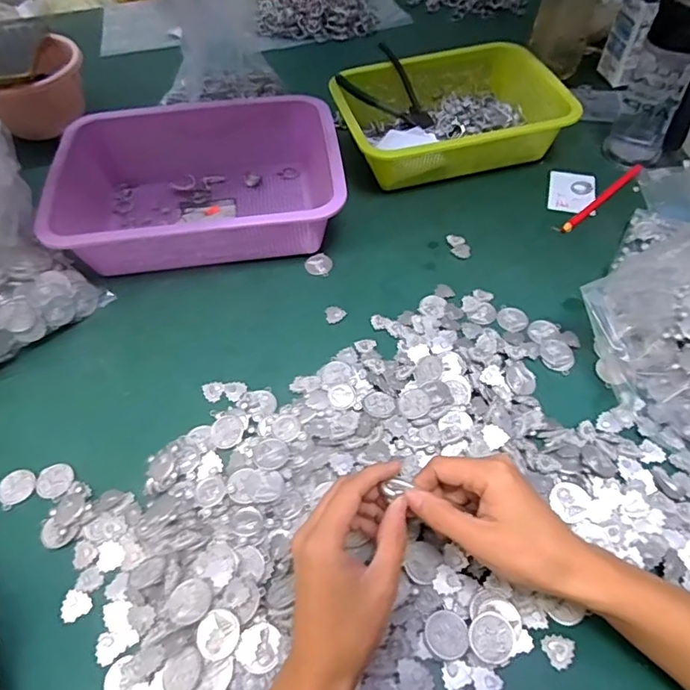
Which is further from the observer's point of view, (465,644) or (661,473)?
(661,473)

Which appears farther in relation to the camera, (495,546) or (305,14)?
(305,14)

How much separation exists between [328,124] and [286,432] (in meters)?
0.350

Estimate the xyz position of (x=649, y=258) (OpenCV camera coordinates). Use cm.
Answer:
(30.8, -8.7, 54.0)

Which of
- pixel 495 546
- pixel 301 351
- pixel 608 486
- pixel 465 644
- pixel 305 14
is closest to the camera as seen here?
pixel 495 546

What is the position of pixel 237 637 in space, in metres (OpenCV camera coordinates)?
(-0.071, 0.192, 0.351)

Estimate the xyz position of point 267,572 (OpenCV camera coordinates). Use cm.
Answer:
(-5.6, 16.3, 38.3)

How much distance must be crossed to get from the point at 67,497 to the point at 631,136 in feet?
2.438

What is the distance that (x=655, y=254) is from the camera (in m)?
0.544

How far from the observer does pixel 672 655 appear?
0.303m

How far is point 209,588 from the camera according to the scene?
369mm

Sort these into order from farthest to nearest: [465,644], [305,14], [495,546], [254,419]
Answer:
[305,14] > [254,419] > [465,644] > [495,546]

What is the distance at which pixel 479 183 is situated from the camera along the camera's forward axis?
65.8 cm

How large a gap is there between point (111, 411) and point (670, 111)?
710 millimetres

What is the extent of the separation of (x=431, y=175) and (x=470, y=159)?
0.052 meters

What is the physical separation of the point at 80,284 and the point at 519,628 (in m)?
0.493

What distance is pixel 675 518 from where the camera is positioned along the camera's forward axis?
394 mm

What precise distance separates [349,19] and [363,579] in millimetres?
907

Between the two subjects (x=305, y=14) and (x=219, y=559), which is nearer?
(x=219, y=559)

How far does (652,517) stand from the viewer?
39.4cm

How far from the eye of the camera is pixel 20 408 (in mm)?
486

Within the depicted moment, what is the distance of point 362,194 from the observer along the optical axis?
0.653 meters

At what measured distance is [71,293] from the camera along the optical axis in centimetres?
52.4
